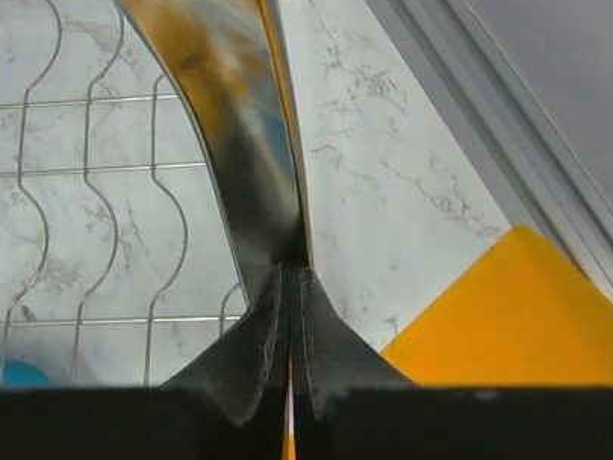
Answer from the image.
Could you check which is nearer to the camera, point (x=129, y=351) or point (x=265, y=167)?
point (x=265, y=167)

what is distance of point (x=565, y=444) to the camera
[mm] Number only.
33

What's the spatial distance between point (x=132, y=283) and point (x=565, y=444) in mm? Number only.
342

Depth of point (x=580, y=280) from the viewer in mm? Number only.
334

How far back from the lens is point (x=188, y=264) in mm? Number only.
354

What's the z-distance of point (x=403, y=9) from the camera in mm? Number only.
386

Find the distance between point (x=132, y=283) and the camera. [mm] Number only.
354

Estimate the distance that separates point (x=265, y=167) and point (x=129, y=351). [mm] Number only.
256

